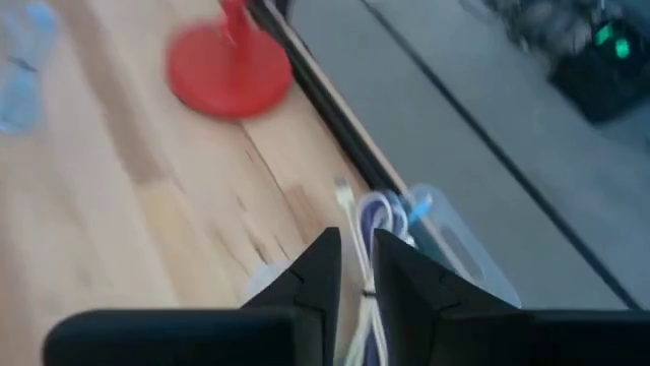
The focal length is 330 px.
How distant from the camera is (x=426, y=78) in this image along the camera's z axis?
190.9 cm

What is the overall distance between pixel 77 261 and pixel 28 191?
8.1 centimetres

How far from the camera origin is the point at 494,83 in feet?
6.66

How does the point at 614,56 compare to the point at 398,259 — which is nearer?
the point at 398,259

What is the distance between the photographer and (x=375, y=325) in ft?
0.97

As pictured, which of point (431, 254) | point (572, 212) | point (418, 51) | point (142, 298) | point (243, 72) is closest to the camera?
point (142, 298)

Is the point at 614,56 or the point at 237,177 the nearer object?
the point at 237,177

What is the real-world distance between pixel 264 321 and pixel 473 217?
1590mm

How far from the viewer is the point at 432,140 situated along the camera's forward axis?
65.10 inches

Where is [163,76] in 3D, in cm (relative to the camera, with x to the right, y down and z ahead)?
(-19.0, -12.5, 38.3)

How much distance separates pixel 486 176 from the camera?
1.62 metres

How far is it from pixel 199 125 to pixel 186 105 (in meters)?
0.03

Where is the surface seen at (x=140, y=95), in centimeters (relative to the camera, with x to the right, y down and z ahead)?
(-20.5, -9.9, 36.2)

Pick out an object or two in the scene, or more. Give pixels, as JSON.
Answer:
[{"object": "pale cable", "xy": [367, 266]}]

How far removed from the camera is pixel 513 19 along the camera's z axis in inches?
96.58

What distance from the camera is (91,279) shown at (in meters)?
0.27

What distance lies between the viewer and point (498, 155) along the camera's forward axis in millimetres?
1732

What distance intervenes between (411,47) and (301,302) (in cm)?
218.4
